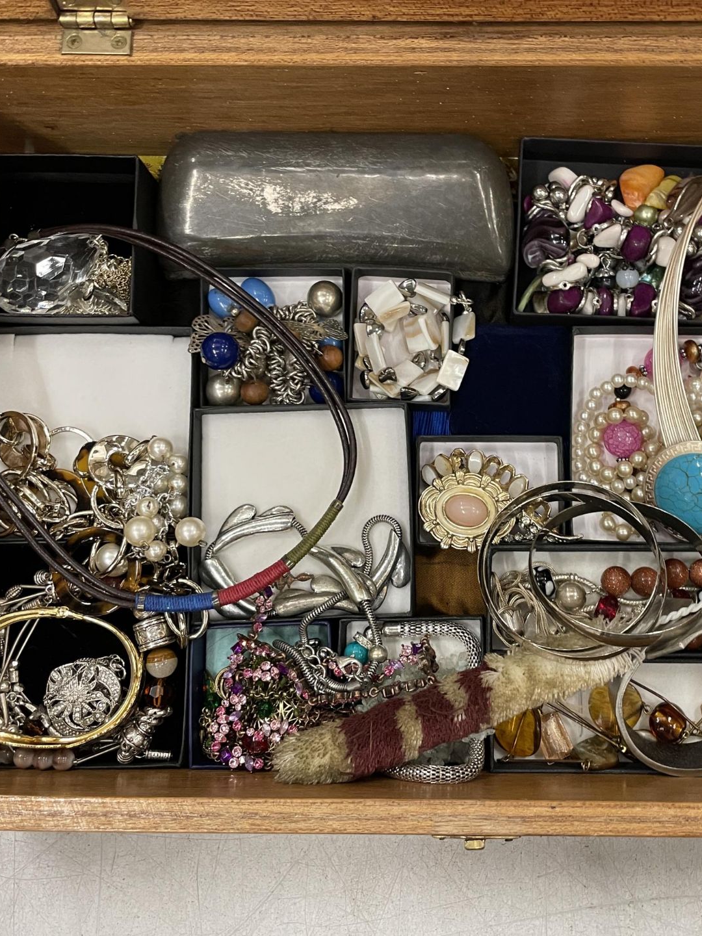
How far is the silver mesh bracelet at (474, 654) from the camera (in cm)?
33.2
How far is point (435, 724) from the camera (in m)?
0.32
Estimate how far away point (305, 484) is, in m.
0.38
